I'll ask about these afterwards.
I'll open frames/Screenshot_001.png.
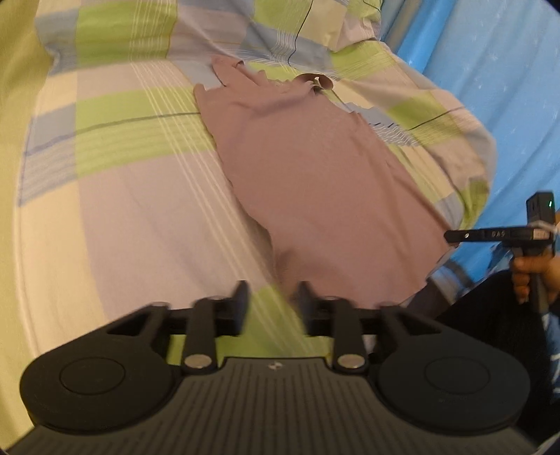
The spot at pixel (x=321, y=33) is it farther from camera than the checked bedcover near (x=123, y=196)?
Yes
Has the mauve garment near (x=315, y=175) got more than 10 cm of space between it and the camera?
Yes
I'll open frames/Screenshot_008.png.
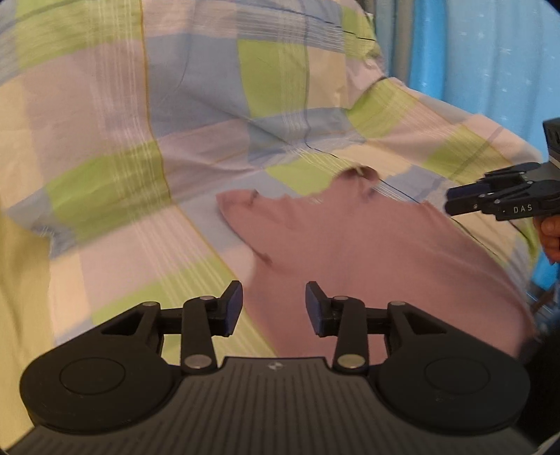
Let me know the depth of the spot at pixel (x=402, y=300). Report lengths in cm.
25.2
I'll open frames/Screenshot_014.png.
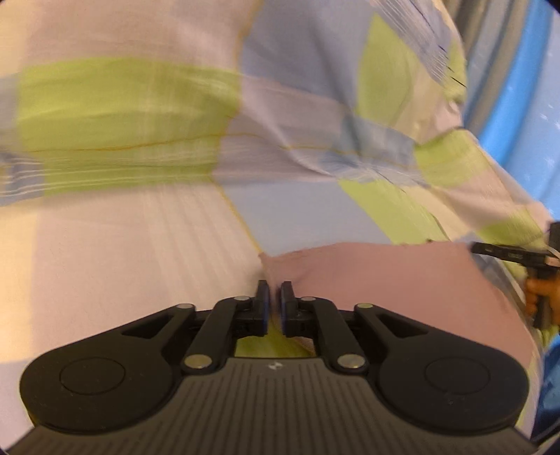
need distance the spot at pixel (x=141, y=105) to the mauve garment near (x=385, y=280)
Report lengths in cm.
23.8
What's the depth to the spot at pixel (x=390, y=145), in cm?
44.5
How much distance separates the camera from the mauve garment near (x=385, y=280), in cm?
20.6
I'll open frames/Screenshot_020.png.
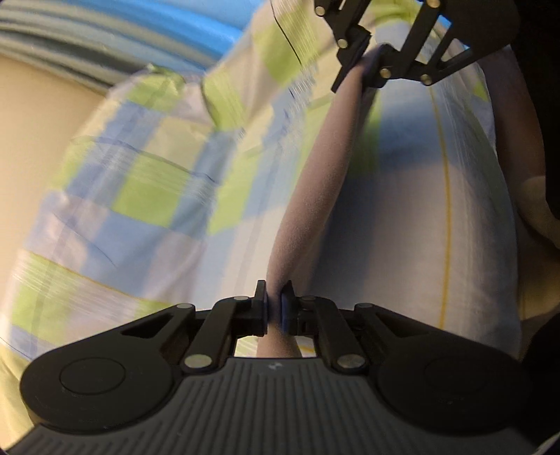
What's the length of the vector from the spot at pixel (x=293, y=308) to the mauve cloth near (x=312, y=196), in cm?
5.9
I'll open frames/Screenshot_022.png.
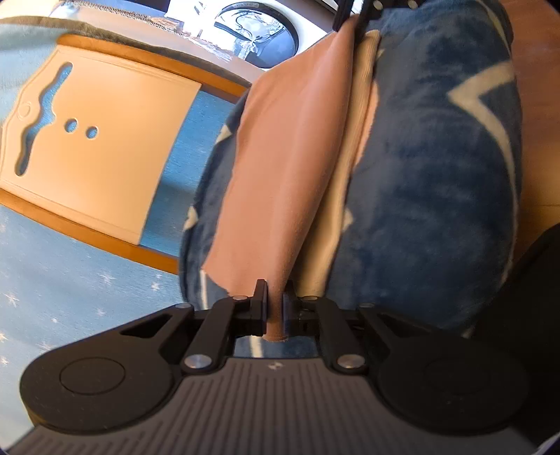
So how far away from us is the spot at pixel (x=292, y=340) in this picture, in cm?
15.1
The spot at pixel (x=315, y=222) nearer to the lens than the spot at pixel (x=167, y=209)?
Yes
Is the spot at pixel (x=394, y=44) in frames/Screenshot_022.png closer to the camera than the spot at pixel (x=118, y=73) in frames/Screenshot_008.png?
Yes
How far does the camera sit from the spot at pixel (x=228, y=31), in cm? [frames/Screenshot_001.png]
39.8
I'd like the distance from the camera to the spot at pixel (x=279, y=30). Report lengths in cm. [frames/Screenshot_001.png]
47.6
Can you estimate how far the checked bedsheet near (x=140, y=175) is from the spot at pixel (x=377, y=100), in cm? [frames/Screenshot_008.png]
58.6
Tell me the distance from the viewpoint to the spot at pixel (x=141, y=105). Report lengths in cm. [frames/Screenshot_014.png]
15.7
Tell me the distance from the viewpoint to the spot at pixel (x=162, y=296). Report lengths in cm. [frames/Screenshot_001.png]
14.4
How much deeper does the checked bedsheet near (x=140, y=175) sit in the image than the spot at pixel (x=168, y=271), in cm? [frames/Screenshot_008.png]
4.9
